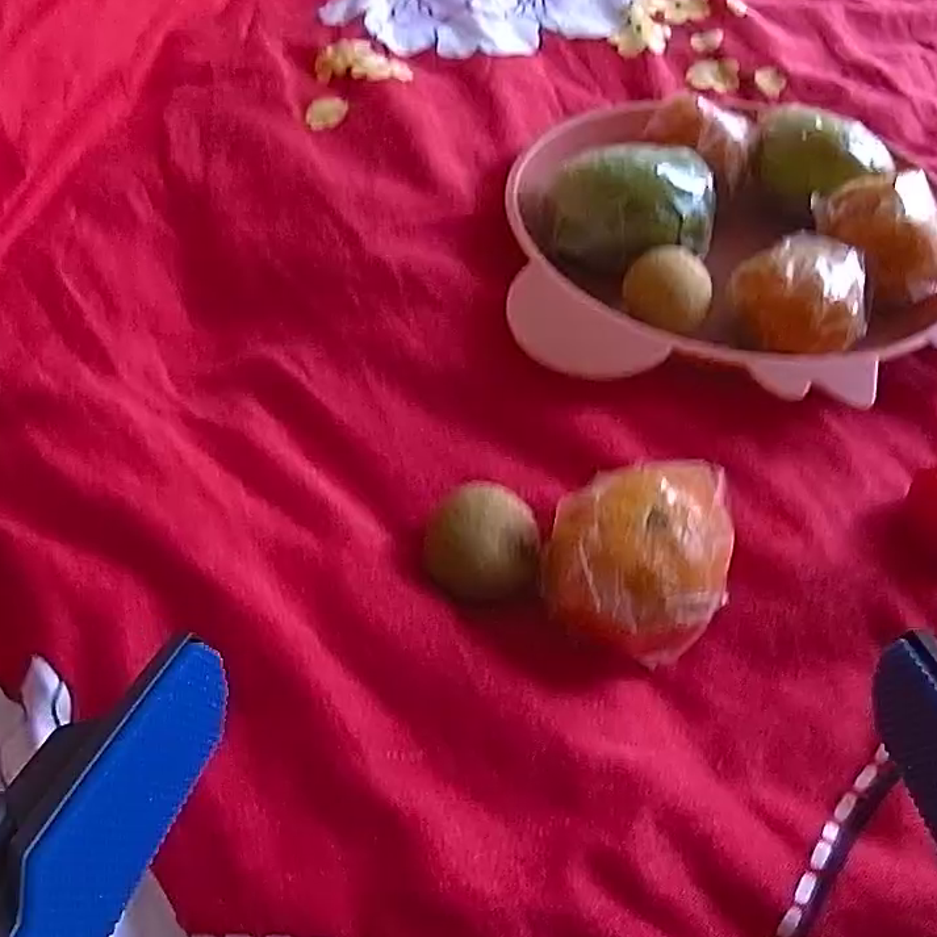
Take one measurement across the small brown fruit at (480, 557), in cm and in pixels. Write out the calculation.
Real size ≈ 2.7 cm
Edges: (478, 605), (484, 483)
Size in the image = √((484 − 478)² + (605 − 483)²) = 122 px
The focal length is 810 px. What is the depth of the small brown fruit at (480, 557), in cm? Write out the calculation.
Depth = focal length × real size / size in the image = 810 × 2.7 / 122 = 17.9 cm
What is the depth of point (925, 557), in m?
0.192
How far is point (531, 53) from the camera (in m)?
0.321
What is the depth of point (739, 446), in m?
0.206
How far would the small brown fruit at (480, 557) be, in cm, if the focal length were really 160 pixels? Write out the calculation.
Depth = focal length × real size / size in the image = 160 × 2.7 / 122 = 3.5 cm
